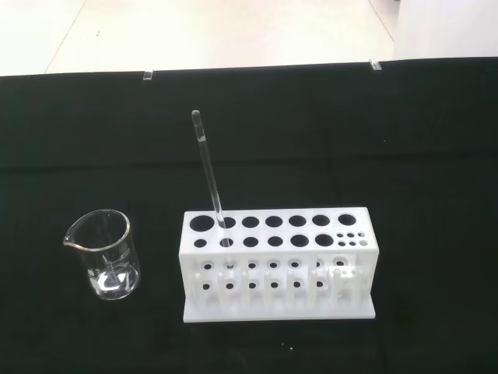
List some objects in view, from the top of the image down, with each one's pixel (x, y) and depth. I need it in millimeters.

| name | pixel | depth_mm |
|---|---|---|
| glass stirring rod | [195, 114] | 472 |
| clear glass beaker | [103, 240] | 602 |
| white test tube rack | [313, 263] | 555 |

